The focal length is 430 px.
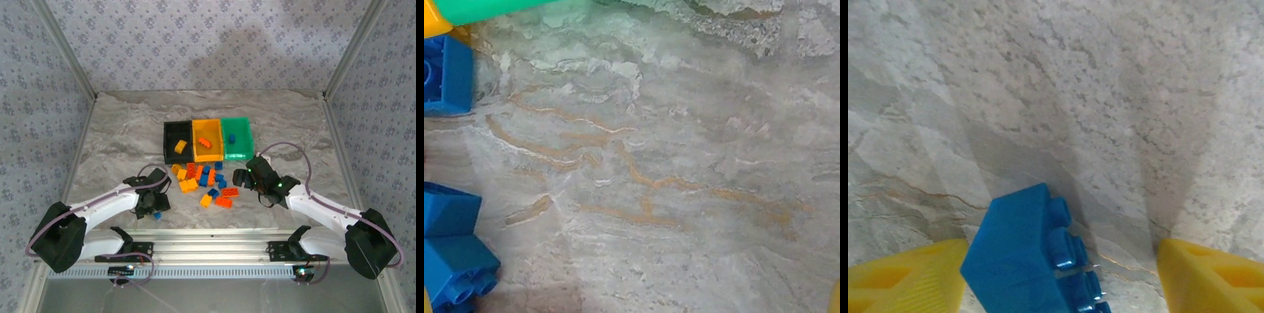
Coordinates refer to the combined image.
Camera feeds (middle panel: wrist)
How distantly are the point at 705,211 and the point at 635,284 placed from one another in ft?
0.130

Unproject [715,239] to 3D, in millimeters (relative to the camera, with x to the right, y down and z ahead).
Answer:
(32, 31, 163)

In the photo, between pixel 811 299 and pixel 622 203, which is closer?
pixel 811 299

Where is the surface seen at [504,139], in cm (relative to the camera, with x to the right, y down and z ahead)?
(-5.8, -0.8, 19.4)

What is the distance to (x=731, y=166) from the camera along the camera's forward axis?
0.539 feet

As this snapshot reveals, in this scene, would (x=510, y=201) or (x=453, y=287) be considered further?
(x=510, y=201)

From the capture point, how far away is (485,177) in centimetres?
19.4

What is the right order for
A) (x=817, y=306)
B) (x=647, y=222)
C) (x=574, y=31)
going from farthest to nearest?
(x=574, y=31)
(x=647, y=222)
(x=817, y=306)

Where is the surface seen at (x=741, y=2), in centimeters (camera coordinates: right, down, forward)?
(4.5, -6.3, 17.1)

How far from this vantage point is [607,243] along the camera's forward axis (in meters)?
0.174

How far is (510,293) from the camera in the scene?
0.183 m

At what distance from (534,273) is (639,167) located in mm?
63

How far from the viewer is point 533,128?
19.0 cm

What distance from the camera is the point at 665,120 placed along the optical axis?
0.174m

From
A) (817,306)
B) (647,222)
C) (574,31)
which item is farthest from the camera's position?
(574,31)

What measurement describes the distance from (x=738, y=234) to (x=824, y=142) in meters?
0.046

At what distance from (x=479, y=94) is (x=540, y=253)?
8.1cm

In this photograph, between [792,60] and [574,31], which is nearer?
[792,60]

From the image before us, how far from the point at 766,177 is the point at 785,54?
0.159 feet

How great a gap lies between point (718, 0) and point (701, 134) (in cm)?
5.7

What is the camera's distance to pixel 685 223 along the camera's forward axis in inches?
6.55

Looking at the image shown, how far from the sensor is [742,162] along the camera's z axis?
0.163 metres

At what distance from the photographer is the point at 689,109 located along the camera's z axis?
0.563 feet
